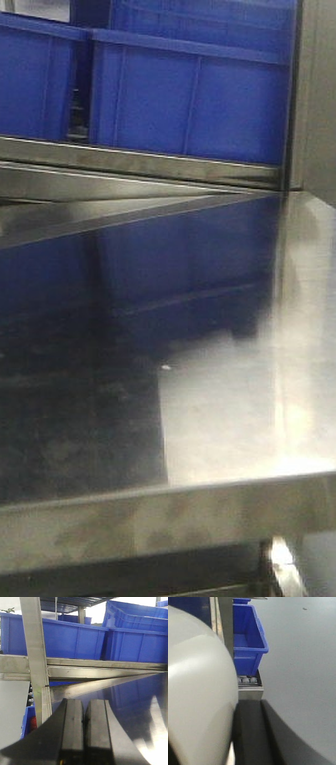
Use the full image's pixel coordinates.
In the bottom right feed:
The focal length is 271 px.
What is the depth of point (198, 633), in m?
0.106
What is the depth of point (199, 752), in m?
0.082
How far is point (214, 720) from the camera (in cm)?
9.2
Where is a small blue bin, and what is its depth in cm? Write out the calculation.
Position in the image: (248, 633)
Edges: (250, 605), (252, 676)
Size in pixels = sqrt((252 - 250)^2 + (676 - 605)^2) = 71 px
Real size ≈ 37.0 cm
Distance = focal length * real size / size in pixels = 271 * 37.0 / 71 = 141.2 cm
